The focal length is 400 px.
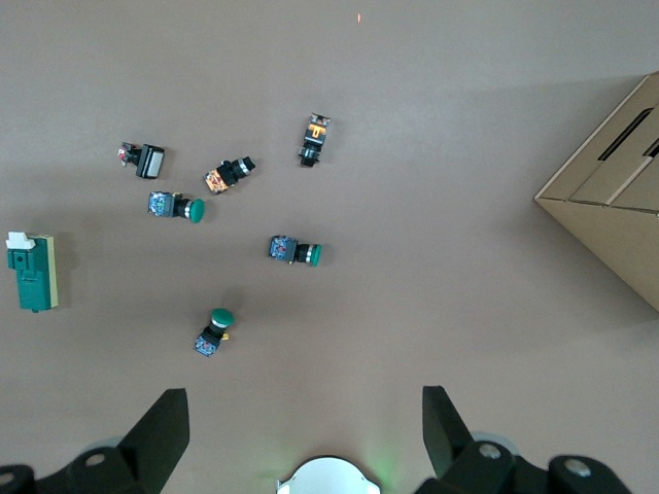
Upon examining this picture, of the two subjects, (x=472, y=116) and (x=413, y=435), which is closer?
(x=472, y=116)

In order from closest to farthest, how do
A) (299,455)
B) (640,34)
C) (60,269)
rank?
(640,34) < (60,269) < (299,455)

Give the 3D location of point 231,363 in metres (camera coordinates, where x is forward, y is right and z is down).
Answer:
(0.694, -0.176, 0.201)

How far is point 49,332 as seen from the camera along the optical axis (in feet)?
2.260

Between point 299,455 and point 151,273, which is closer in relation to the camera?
point 151,273

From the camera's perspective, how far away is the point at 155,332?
68.5cm

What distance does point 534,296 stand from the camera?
2.170 feet

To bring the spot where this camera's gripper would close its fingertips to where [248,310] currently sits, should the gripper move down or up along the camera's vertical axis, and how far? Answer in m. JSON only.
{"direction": "down", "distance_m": 0.045}

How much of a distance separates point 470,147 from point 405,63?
0.531ft

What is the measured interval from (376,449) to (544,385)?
12.52 inches

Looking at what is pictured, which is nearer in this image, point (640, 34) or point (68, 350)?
point (640, 34)

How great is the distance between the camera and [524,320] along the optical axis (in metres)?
0.670

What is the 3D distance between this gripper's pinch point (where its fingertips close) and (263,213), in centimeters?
50.2

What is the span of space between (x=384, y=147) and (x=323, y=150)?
0.310ft

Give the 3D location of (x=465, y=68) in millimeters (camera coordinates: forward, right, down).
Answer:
(595, 201, -271)

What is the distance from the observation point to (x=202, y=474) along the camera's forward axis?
73.9 cm

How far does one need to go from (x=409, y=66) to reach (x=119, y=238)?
1.757ft

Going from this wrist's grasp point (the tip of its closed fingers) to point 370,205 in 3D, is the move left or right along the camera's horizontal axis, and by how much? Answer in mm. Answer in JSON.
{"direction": "right", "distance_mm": 72}

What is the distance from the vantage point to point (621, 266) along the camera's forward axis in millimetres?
590

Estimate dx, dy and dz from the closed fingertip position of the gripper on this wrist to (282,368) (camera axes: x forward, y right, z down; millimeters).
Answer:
(530, -75, 150)

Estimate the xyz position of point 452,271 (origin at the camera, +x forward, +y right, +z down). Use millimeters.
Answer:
(655, 198, 37)

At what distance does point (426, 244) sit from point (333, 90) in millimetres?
283

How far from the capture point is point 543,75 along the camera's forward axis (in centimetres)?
59.5

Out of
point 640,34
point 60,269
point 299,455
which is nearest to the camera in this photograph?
point 640,34

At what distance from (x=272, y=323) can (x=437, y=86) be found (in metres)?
0.461

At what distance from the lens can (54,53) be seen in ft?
1.970

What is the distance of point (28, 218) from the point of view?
650 millimetres
